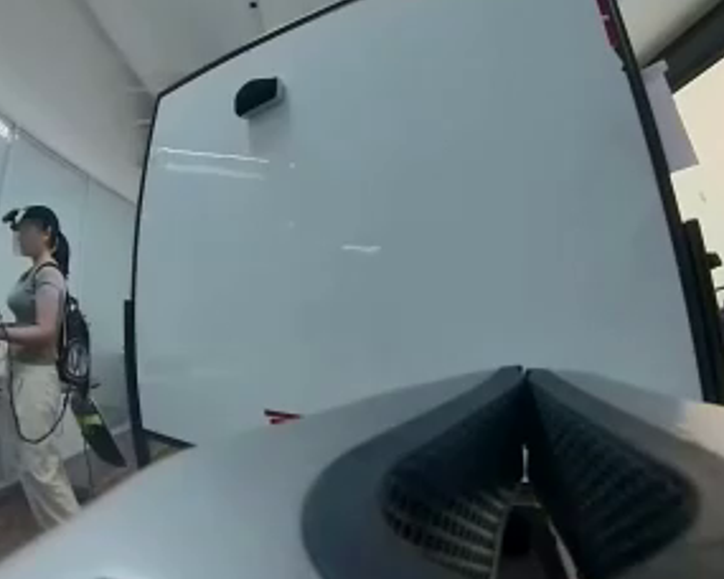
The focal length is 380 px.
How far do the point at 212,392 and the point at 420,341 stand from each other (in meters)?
0.509

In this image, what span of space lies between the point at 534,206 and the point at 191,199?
0.777m

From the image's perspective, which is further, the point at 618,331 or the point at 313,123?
the point at 313,123

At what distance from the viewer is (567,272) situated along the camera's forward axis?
0.454 meters

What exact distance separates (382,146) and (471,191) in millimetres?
183

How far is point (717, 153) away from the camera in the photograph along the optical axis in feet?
2.266

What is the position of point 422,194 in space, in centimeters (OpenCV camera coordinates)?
(8.8, -14.3, 57.6)

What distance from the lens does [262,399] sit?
77.8 cm

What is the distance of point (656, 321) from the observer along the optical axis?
1.277 ft

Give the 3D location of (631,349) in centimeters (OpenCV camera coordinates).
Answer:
(32.3, 9.5, 41.1)

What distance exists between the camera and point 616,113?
398 mm

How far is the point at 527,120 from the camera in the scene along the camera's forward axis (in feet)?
1.558

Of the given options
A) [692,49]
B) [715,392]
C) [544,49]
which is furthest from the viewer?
[692,49]

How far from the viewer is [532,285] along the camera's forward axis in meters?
0.484

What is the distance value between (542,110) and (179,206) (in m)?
0.851

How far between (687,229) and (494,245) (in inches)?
10.40

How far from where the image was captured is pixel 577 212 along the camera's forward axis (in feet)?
1.445

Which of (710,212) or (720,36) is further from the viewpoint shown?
(710,212)

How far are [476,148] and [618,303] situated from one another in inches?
11.95

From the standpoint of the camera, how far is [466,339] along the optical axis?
54.3 centimetres

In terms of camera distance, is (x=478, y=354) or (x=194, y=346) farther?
(x=194, y=346)

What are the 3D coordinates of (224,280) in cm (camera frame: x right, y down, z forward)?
(-27.9, -1.1, 83.8)

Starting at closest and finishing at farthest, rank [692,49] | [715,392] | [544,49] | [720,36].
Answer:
[715,392]
[544,49]
[720,36]
[692,49]
